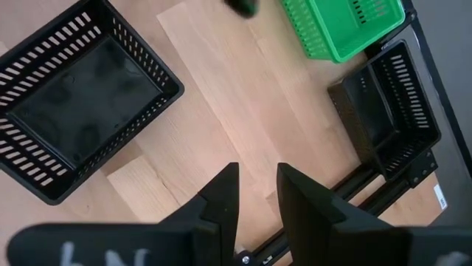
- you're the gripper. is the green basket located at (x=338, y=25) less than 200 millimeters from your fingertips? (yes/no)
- No.
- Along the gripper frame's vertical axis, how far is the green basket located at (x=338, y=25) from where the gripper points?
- 81 millimeters up.
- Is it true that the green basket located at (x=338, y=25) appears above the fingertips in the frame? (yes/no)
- Yes.
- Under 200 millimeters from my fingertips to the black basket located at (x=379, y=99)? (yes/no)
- No.
